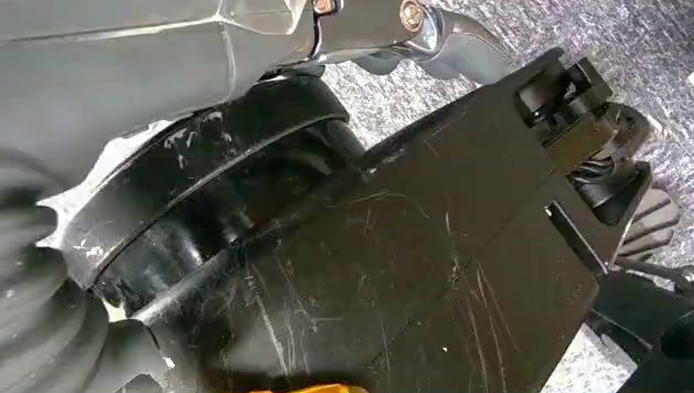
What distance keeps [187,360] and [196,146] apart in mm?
60

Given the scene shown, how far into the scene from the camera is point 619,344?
0.295 meters

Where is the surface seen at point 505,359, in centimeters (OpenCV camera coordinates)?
(5.0, 5.1, 14.5)

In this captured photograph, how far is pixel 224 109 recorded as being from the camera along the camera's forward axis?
147mm

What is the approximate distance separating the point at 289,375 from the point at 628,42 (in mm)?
465

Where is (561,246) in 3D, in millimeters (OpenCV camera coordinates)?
(80, 19, 170)

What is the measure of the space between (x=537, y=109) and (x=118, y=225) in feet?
0.563

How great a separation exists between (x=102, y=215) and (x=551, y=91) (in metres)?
0.187

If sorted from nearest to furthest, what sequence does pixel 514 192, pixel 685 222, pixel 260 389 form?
pixel 260 389 < pixel 514 192 < pixel 685 222

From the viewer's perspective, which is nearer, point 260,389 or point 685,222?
point 260,389

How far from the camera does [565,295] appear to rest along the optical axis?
0.532ft

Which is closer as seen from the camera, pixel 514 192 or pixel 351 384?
pixel 351 384

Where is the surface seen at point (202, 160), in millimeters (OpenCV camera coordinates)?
(-42, -10, 143)

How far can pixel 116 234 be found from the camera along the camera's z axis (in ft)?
0.478

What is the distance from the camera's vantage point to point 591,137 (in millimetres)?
193

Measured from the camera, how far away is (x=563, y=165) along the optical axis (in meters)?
0.187

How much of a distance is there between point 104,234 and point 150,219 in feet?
0.052

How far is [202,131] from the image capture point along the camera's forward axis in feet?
0.473

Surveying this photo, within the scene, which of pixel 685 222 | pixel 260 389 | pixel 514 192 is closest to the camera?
pixel 260 389

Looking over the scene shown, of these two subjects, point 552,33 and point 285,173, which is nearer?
point 285,173

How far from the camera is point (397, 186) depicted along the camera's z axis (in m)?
0.155

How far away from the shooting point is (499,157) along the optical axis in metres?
0.175

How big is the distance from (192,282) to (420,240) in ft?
0.224
